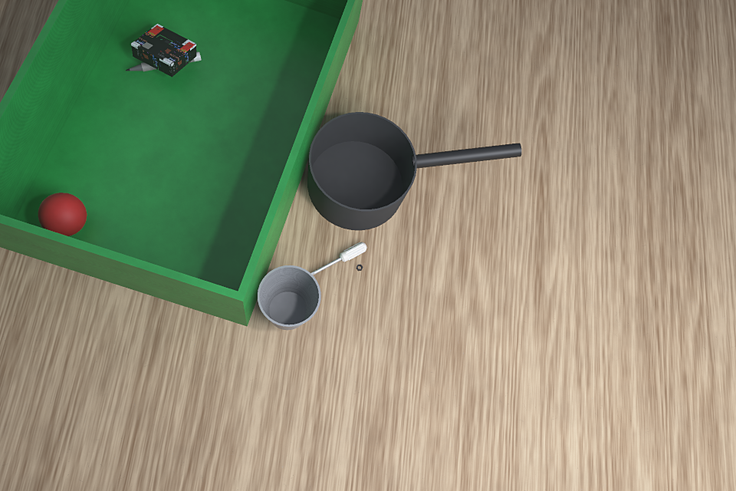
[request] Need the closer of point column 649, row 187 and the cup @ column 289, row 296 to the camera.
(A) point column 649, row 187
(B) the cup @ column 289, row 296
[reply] B
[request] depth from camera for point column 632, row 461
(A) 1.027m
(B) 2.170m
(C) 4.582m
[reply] A
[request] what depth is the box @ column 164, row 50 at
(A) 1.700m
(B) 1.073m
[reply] B
